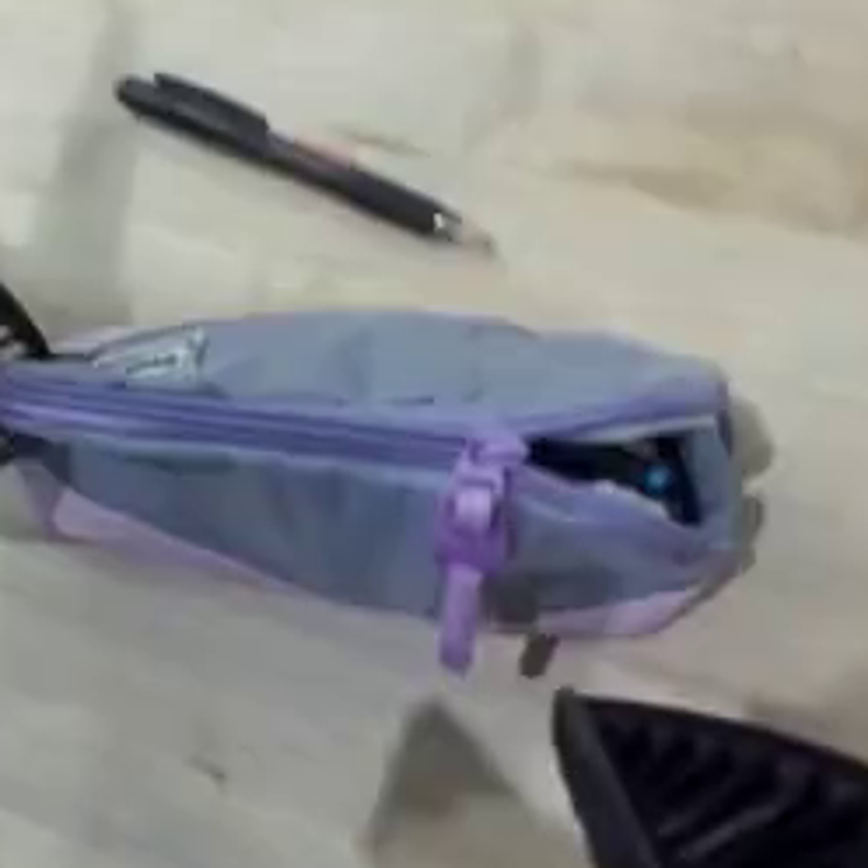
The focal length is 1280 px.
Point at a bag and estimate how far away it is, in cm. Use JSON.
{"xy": [306, 446], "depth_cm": 31.2}
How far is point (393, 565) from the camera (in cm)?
34.0
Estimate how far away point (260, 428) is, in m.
0.315
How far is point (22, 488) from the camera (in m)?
0.443
